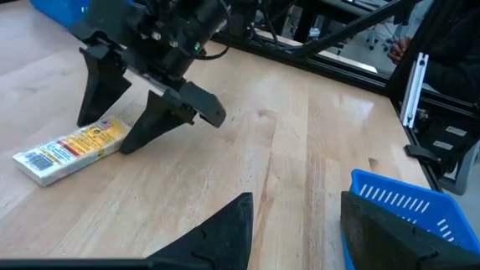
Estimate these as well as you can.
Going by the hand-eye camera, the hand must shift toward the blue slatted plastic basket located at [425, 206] down.
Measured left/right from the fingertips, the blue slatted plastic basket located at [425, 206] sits 14.7 cm to the right.
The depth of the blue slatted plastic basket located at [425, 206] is 27.4 cm.
